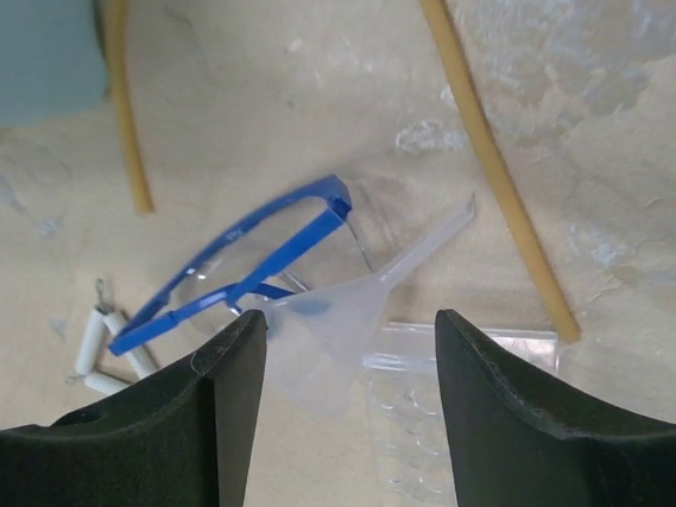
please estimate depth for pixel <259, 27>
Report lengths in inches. roughly 9.0 inches
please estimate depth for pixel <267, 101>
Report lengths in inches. roughly 9.3 inches
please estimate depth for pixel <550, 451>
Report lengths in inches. roughly 2.4 inches
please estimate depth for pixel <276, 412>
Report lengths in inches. roughly 11.2 inches
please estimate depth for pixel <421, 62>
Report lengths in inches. roughly 8.0 inches
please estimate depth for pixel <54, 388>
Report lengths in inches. roughly 14.5 inches
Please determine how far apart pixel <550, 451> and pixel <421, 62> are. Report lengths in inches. roughly 6.8 inches
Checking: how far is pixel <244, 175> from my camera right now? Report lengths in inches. roughly 9.9 inches
